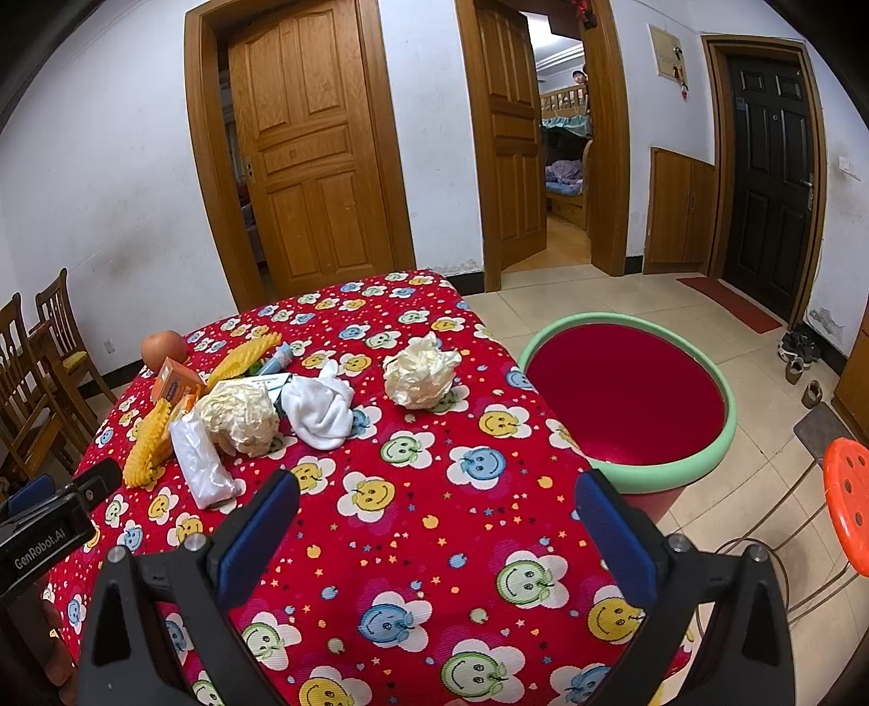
[request] What's the grasp width for the paper ball (mm)?
[reply] 49
[request] Depth estimate for the paper ball, please. Measure in mm.
[reply] 241
